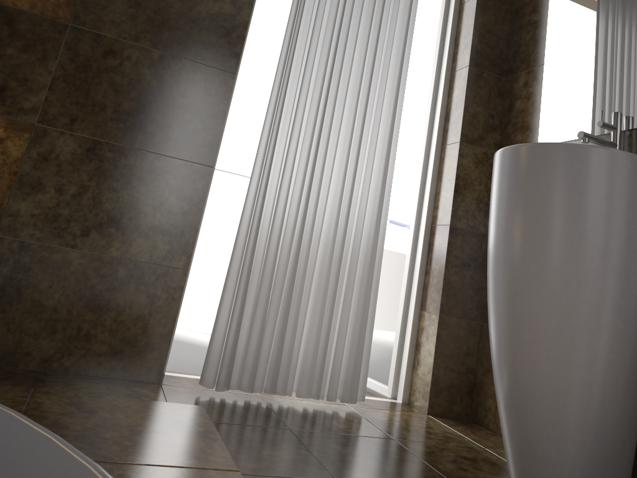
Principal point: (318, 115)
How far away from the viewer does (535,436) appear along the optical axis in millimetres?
1375

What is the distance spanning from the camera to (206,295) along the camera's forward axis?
13.7ft

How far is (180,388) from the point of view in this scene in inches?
67.7

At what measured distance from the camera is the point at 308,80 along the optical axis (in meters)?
2.05

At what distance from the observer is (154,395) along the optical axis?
1582 millimetres

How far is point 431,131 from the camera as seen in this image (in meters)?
2.51

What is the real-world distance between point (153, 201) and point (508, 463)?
1304mm

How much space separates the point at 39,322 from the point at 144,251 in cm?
36

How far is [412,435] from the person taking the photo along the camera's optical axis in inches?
66.9

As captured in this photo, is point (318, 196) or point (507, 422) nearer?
point (507, 422)

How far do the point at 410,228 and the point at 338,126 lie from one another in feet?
2.13

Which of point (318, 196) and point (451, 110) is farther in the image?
point (451, 110)

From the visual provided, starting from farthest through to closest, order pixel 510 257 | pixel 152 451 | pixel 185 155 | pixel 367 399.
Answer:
pixel 367 399 > pixel 185 155 > pixel 510 257 > pixel 152 451

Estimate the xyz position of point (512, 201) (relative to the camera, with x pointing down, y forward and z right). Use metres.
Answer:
(0.25, 1.55, 0.56)

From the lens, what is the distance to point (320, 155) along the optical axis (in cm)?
201

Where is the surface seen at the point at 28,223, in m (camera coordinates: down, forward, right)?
(0.33, 1.67, -0.90)

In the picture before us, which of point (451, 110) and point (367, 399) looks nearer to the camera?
point (367, 399)

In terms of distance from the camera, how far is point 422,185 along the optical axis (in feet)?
7.98

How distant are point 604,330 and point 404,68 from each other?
1.22 meters

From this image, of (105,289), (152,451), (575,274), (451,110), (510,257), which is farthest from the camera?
(451,110)

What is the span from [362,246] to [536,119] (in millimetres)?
888

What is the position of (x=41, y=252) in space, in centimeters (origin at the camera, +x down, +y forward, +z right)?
(42, 167, -86)

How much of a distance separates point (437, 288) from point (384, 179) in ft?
1.69
